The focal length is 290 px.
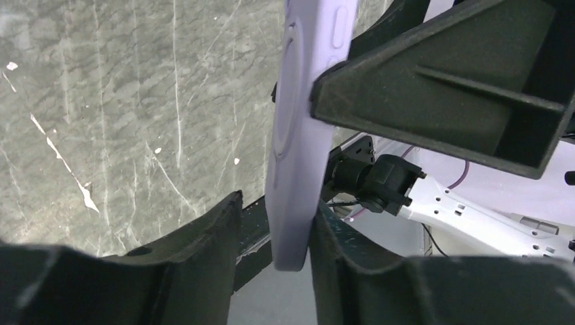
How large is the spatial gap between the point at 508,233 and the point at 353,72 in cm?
40.5

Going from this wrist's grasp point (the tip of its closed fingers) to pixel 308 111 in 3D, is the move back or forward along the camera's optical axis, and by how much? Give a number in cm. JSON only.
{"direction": "back", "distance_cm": 5.4}

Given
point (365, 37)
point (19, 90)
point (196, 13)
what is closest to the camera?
point (365, 37)

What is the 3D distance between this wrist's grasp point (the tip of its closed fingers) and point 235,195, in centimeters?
2.1

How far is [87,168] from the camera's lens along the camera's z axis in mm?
299

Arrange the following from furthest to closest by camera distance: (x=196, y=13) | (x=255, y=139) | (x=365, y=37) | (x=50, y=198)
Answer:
(x=255, y=139), (x=196, y=13), (x=50, y=198), (x=365, y=37)

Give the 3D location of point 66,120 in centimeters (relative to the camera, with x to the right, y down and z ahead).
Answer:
(-21.3, -4.3, 28.0)

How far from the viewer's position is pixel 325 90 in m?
0.089

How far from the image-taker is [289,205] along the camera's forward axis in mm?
109

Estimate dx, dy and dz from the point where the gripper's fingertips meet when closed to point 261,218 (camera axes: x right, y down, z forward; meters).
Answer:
(-0.033, 0.067, 0.307)

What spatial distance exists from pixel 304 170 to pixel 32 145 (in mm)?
294

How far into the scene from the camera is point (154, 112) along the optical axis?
0.329m

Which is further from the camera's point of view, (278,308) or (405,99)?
(278,308)

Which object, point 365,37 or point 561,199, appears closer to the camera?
point 365,37

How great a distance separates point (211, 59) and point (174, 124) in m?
0.092

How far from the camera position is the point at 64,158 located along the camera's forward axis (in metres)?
0.285

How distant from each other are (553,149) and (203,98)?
0.336m

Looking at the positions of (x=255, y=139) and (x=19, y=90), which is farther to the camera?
(x=255, y=139)

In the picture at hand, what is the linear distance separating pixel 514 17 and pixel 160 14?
322 mm

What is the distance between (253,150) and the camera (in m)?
0.422

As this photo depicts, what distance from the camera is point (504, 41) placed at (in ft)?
0.315

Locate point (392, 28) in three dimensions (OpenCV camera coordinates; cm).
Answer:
(6.2, -7.9, 16.8)

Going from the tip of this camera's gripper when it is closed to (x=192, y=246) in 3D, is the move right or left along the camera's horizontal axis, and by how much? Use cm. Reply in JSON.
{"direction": "left", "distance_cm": 2.0}

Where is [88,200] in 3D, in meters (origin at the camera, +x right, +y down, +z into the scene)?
(-0.209, 0.038, 0.306)

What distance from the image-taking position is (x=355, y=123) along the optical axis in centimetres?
9.4

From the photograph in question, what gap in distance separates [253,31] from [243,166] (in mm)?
183

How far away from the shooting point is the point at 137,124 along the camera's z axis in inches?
12.62
